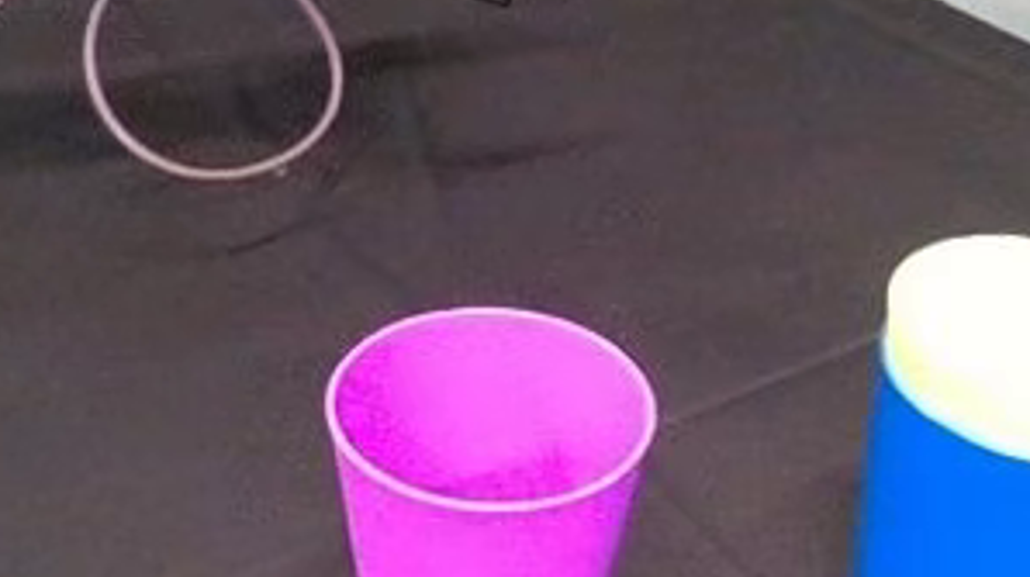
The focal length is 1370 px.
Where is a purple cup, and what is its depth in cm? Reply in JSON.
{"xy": [489, 426], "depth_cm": 30.4}
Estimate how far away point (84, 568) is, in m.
0.337
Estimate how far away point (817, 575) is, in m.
0.344
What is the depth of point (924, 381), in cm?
26.8
